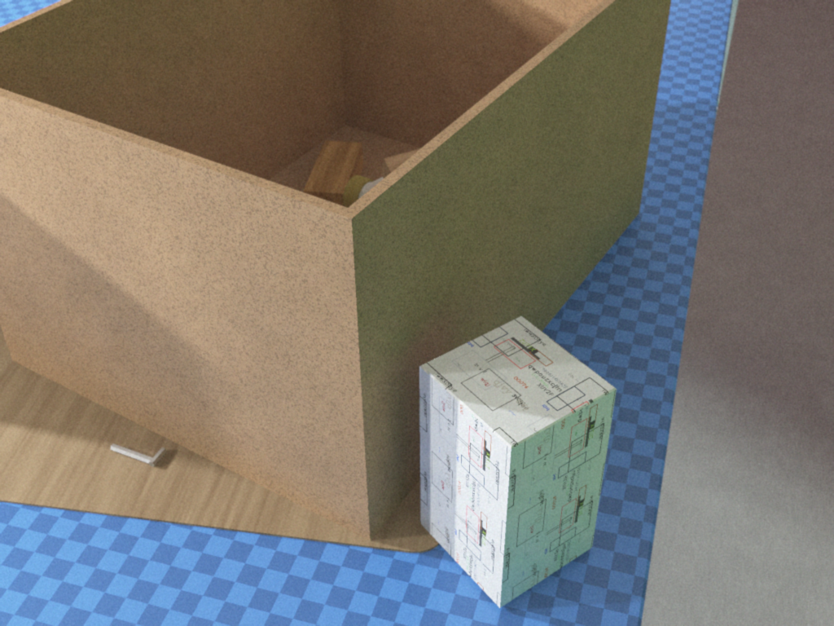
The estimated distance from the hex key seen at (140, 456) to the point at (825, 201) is 191 centimetres.
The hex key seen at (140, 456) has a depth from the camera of 63 centimetres.
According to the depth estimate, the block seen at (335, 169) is 86 centimetres from the camera.
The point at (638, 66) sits 72 centimetres from the camera.
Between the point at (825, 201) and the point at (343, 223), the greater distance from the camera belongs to the point at (825, 201).
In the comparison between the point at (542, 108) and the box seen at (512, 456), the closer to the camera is the box seen at (512, 456).
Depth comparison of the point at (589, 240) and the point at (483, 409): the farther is the point at (589, 240).
